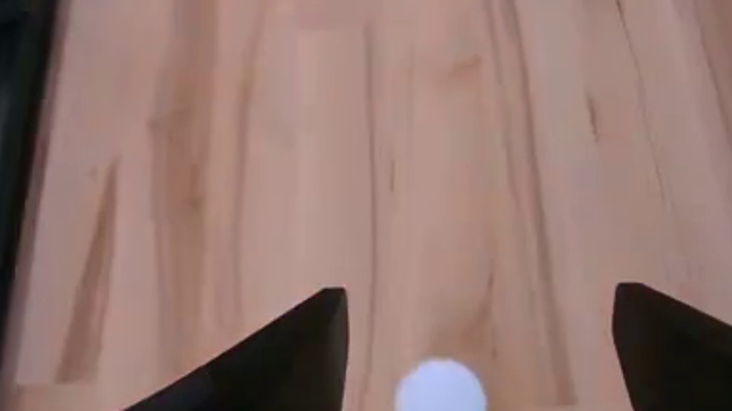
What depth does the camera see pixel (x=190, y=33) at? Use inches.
13.0 inches.

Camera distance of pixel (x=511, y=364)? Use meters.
0.237 meters.

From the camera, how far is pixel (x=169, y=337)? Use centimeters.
27.9 centimeters.

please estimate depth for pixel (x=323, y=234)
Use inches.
10.8 inches.

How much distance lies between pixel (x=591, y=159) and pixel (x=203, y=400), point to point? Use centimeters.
22.1 centimeters.

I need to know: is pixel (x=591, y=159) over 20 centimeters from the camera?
Yes.

